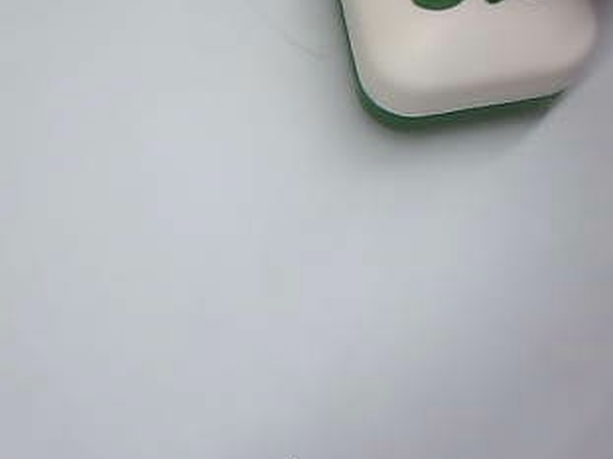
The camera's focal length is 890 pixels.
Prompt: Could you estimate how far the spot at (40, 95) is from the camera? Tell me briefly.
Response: 38.2 cm.

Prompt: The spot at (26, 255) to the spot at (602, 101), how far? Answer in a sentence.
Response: The distance is about 24.8 cm.

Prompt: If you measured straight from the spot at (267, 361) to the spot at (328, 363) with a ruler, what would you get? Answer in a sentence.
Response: They're about 2.3 cm apart.

